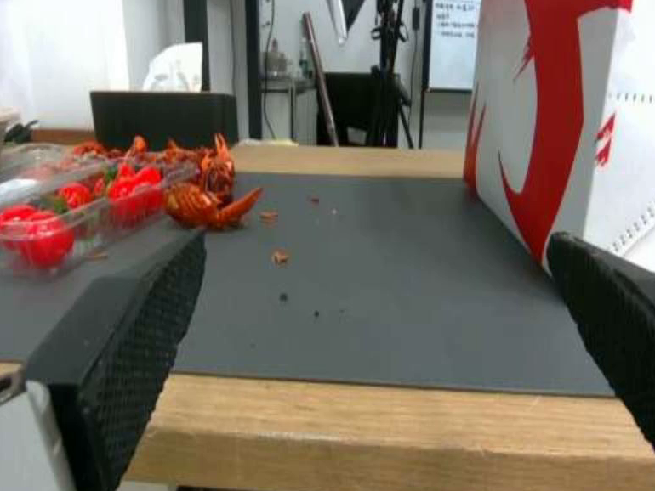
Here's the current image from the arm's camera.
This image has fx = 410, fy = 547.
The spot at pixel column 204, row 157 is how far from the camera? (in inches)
Approx. 21.6 in.
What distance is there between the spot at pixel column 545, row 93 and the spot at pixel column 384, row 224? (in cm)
Approx. 15.9 cm.
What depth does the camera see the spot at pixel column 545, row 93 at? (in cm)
Approx. 28.2 cm.
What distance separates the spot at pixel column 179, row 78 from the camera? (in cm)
Approx. 75.4 cm.
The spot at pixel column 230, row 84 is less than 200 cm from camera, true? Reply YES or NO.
YES.
